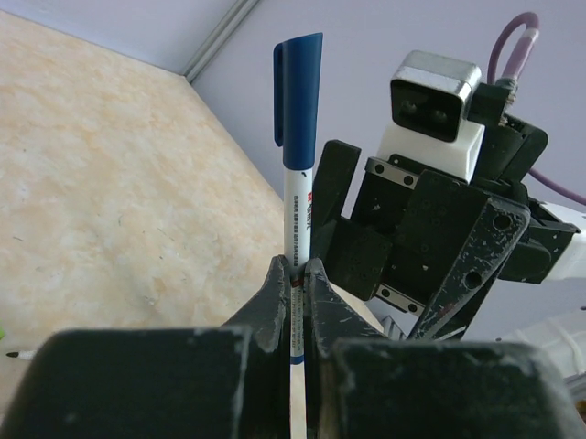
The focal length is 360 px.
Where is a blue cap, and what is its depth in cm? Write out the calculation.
Location: (298, 55)
Opposite edges: (298, 37), (298, 169)
Size in pixels = 169 - 37 = 132 px
True size: about 3.8 cm
Depth = focal length * true size / size in pixels = 360 * 3.8 / 132 = 10.4 cm
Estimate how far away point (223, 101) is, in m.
0.838
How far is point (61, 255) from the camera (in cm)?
30.4
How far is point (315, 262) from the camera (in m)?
0.134
